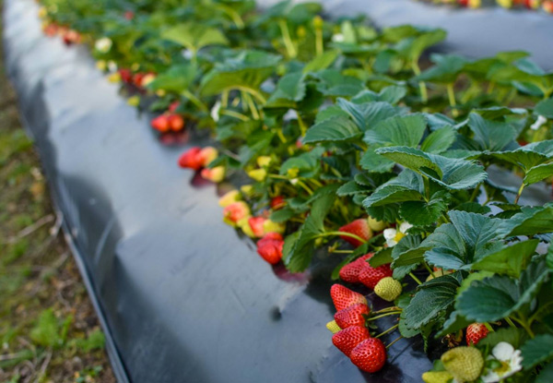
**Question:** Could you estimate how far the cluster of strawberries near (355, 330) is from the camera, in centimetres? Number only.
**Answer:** 82.4

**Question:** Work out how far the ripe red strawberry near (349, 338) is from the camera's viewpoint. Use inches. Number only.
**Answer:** 32.4

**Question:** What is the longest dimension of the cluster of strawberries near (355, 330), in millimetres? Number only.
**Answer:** 91

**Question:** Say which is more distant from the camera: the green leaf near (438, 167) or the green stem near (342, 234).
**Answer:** green stem

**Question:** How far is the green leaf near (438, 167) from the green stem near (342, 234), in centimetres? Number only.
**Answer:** 22.8

